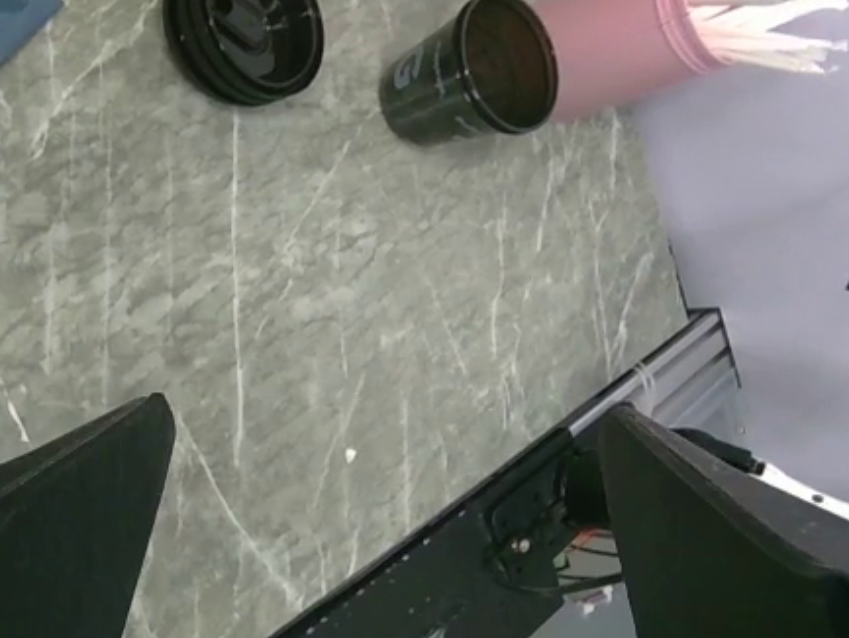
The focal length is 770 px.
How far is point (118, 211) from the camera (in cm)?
41.8
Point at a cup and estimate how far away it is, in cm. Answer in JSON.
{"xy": [483, 77], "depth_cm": 47.4}
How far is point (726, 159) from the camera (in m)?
0.740
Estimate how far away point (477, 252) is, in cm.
59.3
